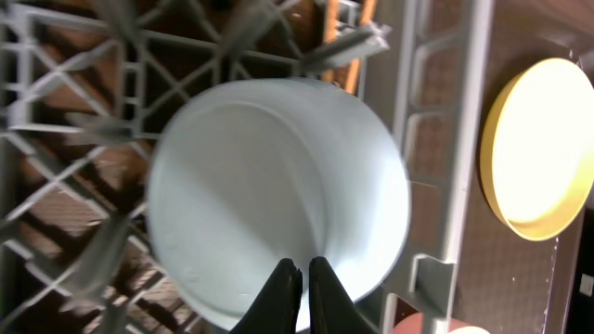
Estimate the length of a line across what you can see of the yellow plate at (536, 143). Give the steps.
Actual span ~ 17.9 cm
Edge pixels: (536, 64), (536, 239)
Apparent span = 239 - 64 = 175 px
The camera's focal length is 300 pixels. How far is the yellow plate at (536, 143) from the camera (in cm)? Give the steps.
Distance from the camera = focal length * actual span / apparent span = 300 * 17.9 / 175 = 30.7 cm
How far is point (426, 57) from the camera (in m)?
0.17
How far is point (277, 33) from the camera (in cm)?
19.1
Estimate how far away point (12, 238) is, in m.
0.15
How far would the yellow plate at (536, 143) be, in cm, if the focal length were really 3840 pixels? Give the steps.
Distance from the camera = focal length * actual span / apparent span = 3840 * 17.9 / 175 = 392.8 cm
